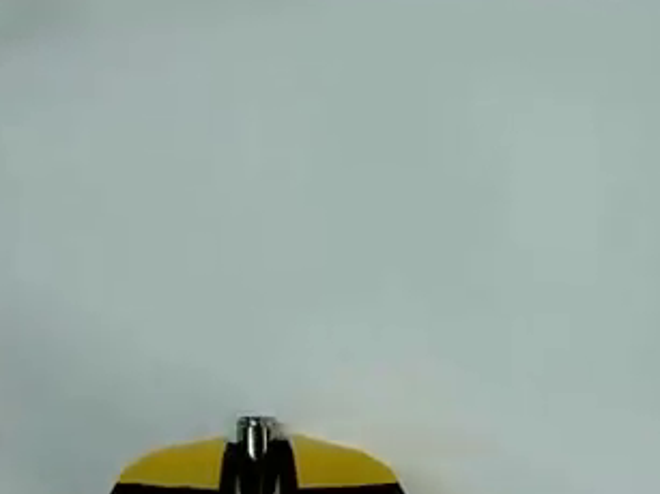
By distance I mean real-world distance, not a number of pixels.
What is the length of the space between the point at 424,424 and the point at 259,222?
0.288ft

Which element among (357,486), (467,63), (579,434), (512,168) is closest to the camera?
(357,486)

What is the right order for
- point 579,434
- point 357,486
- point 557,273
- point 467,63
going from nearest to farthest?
point 357,486 → point 579,434 → point 557,273 → point 467,63

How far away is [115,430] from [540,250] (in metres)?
0.15

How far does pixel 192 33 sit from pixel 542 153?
0.20 meters

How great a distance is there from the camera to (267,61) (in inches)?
8.27

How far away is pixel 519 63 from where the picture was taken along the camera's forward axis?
0.20 meters

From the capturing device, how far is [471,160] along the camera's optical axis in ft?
0.55

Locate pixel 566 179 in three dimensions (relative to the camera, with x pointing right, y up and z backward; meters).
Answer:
(0.093, 0.025, -0.159)

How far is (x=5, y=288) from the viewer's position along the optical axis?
6.01 inches

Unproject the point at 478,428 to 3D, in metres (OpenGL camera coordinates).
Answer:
(0.044, -0.050, -0.117)

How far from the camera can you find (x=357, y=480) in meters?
0.09

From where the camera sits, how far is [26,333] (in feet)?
0.46

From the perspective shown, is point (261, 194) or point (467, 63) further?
point (467, 63)

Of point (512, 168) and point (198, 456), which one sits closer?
point (198, 456)

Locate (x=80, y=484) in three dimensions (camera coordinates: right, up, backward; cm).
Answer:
(-7.4, -7.6, -11.2)

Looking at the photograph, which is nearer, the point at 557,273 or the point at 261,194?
the point at 557,273

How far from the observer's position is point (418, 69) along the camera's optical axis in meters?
0.20

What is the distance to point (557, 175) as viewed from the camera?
160 millimetres

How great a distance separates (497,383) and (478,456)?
0.072 ft

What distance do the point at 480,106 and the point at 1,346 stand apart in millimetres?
218

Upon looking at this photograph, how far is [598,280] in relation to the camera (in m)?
0.14

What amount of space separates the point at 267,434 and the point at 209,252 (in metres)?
0.07
